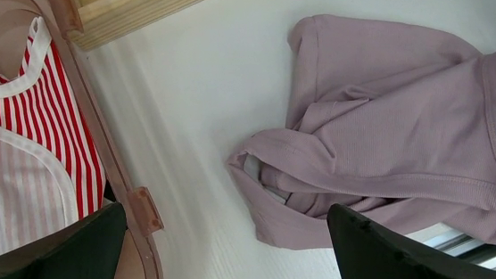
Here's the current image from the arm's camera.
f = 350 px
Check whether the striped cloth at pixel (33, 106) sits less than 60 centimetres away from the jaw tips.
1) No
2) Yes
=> 2)
